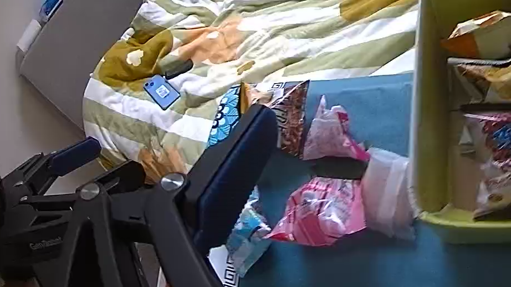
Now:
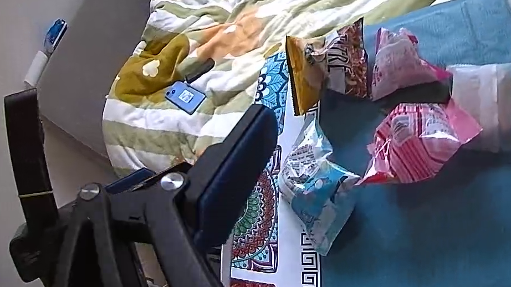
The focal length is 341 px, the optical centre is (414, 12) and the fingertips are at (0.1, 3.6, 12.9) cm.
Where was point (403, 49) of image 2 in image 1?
[330, 129]
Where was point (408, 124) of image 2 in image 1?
[311, 202]
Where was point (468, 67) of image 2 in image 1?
[385, 155]
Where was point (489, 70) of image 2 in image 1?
[401, 164]
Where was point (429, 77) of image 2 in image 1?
[350, 156]
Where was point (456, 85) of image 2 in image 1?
[369, 170]
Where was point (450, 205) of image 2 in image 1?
[344, 268]
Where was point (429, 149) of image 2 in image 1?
[322, 227]
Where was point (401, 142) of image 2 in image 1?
[303, 215]
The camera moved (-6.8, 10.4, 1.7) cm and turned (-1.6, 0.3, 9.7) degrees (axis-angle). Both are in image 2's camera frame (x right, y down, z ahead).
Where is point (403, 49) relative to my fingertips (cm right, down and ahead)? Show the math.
In image 1: (330, 129)
Lens distortion: too large to triangulate
Depth ≈ 37.3 cm
Right of the camera = (x − centre x) × depth / focal length = (403 − 414) × 37.3 / 341 = -1.2 cm
Down from the camera = (y − centre y) × depth / focal length = (49 − 12) × 37.3 / 341 = 4.0 cm
From the fingertips = (right, down, depth) − fingertips = (-1.2, 4.0, 37.3) − (0.1, 3.6, 12.9) = (-1.3, 0.4, 24.4) cm
Between the fingers? no
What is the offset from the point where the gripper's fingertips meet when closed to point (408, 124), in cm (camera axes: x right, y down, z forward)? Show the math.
In image 1: (311, 202)
Lens distortion: too large to triangulate
Depth ≈ 28.9 cm
Right of the camera ≈ -0.5 cm
Down from the camera ≈ 9.8 cm
From the fingertips = (right, down, depth) − fingertips = (-0.5, 9.8, 28.9) − (0.1, 3.6, 12.9) = (-0.6, 6.2, 16.0) cm
Between the fingers? no
